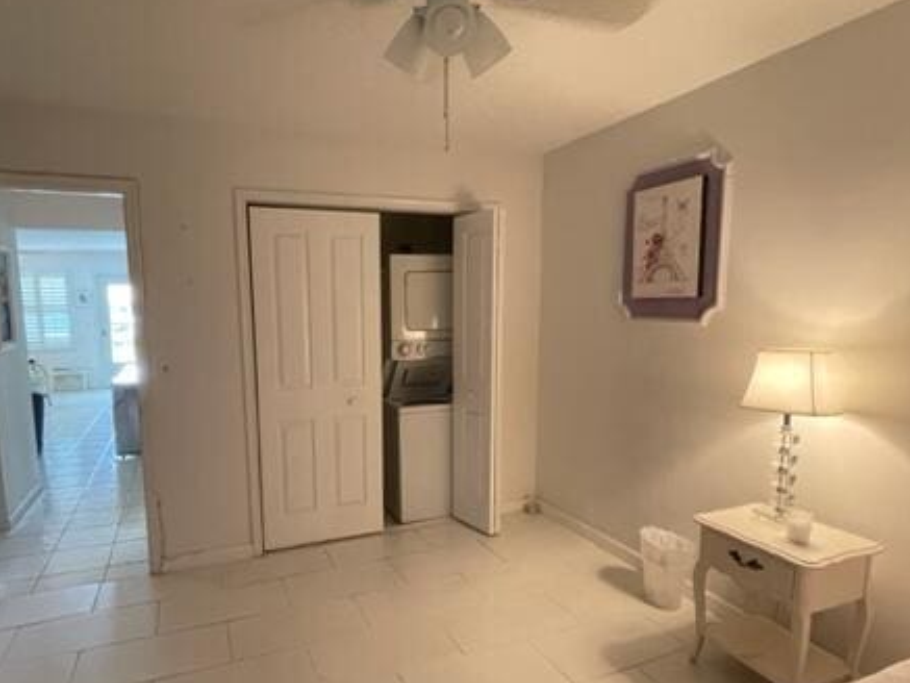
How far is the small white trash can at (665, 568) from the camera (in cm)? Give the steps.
Opposite edges: (665, 529), (665, 610)
True size ~ 36.7 cm
Size in the image = 610 - 529 = 81 px
Focal length ~ 580 px
Depth = focal length * true size / size in the image = 580 * 36.7 / 81 = 262.8 cm
